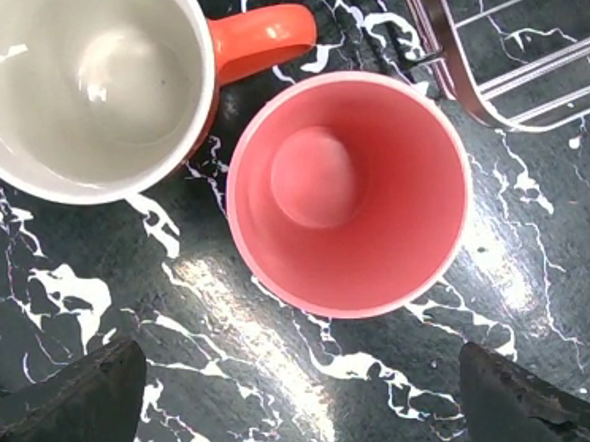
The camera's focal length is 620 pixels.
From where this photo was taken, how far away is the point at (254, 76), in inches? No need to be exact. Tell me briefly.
I'd estimate 12 inches.
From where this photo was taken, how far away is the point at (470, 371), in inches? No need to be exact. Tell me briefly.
I'd estimate 5 inches.
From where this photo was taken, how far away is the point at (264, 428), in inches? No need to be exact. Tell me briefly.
I'd estimate 12 inches.
